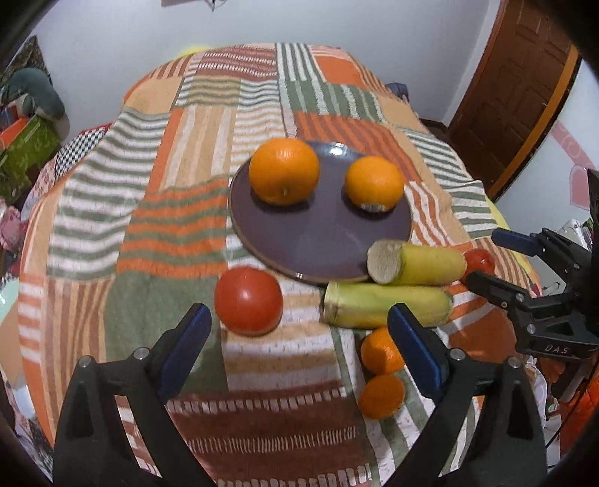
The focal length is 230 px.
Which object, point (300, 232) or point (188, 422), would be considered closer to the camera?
point (188, 422)

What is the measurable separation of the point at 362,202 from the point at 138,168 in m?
0.29

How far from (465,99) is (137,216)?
2376 millimetres

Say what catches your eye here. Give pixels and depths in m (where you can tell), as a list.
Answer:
- wooden door [513,93]
- dark purple plate [318,239]: 0.219 m

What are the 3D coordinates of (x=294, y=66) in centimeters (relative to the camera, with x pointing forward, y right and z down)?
(43.7, -1.4, -42.2)

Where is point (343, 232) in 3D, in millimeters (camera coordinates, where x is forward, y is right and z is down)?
(228, 43, -9)

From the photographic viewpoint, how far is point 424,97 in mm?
1466

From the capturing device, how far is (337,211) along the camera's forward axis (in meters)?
0.24

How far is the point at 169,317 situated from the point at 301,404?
119 millimetres

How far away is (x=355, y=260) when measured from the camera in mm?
207

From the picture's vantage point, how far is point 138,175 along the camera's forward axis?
24.2 centimetres

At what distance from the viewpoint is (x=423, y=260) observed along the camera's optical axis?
6.43 inches

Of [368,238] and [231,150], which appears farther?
[231,150]

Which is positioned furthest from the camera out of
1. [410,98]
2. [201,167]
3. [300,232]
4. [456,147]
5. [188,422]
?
[456,147]

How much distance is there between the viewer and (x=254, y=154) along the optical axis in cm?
20.0

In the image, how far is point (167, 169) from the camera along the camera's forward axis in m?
0.25

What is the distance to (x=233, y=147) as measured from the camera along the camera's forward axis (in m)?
0.28

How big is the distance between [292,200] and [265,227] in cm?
3.7
